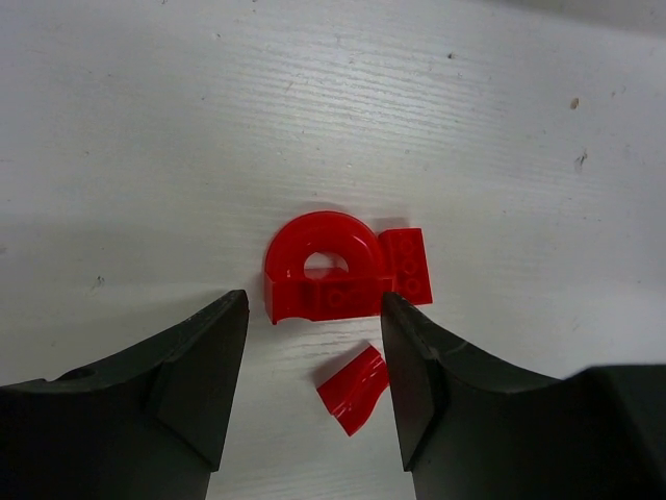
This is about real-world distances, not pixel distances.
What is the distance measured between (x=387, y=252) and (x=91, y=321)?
11.3 cm

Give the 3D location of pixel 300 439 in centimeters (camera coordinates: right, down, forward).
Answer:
(-1.6, 8.1, 17.9)

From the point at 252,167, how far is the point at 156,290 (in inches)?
2.27

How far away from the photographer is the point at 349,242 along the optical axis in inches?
6.18

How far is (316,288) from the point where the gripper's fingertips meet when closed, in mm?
5

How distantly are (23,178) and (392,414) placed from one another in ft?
0.57

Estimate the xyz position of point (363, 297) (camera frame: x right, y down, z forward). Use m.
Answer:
(0.011, 0.016, 0.154)

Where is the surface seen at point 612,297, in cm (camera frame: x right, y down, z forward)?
(15.3, 2.3, 22.3)

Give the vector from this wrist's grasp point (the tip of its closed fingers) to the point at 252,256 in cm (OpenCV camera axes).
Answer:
(-2.6, -1.6, 0.9)

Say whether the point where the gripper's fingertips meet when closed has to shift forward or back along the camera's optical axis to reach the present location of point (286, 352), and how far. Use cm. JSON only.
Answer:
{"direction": "forward", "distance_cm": 2.1}

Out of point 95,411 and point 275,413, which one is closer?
point 95,411

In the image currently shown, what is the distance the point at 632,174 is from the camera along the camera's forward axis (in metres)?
0.21

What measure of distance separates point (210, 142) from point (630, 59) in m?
0.20

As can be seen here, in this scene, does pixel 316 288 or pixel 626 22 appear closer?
pixel 316 288

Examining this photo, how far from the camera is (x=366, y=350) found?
18.1 cm

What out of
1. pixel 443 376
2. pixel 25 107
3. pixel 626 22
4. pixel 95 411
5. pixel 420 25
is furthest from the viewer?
pixel 626 22

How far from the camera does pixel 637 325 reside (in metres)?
0.23

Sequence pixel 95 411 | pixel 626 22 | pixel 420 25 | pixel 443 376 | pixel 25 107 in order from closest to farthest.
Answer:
1. pixel 95 411
2. pixel 443 376
3. pixel 25 107
4. pixel 420 25
5. pixel 626 22

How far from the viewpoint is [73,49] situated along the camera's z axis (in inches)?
5.08

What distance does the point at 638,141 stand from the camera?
207 millimetres

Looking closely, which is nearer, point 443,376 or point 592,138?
point 443,376

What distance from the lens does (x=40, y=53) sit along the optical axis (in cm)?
12.7

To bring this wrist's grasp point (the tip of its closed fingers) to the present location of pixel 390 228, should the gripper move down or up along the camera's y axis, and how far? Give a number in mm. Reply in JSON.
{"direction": "up", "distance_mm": 28}

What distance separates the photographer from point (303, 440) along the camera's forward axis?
0.591ft

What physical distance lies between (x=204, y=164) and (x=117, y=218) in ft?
0.12

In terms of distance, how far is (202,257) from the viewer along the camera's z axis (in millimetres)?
153

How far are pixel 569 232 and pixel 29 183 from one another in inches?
9.09
